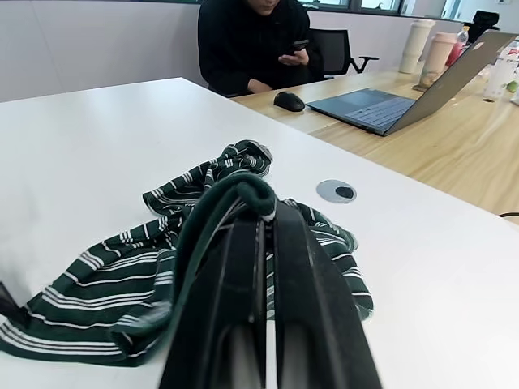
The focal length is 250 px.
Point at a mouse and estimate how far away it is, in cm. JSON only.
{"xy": [287, 100], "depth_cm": 68.9}
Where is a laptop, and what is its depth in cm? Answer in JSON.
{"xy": [375, 111], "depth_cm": 68.0}
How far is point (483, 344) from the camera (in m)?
0.202
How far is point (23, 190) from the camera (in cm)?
34.7
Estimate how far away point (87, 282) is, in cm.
22.7
